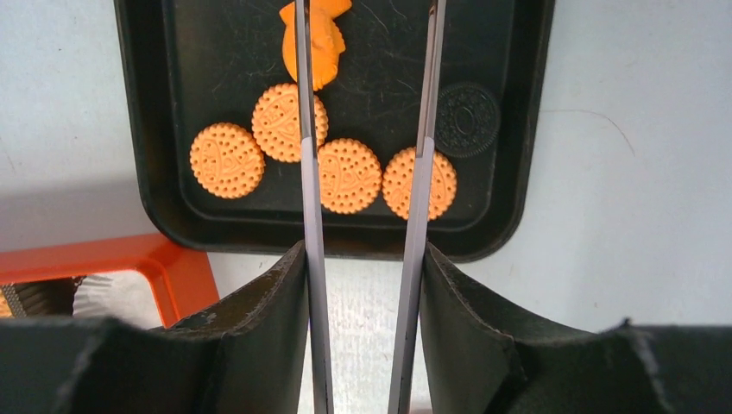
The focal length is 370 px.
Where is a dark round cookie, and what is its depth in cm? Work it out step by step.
Pixel: (469, 111)
Edges: (465, 157), (470, 83)
Apparent size = √((470 − 465)² + (157 − 83)²) = 74 px
True size ≈ 4.4 cm
Depth = focal length × true size / apparent size = 370 × 4.4 / 74 = 22.0 cm
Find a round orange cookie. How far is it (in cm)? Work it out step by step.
Pixel: (227, 159)
Edges: (206, 129), (246, 194)
Apparent size = √((246 − 206)² + (194 − 129)²) = 76 px
True size ≈ 4.8 cm
Depth = focal length × true size / apparent size = 370 × 4.8 / 76 = 23.4 cm
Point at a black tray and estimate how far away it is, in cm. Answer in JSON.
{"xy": [202, 47], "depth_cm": 23.0}
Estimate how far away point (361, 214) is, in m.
0.26
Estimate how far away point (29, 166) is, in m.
0.26
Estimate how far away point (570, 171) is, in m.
0.24
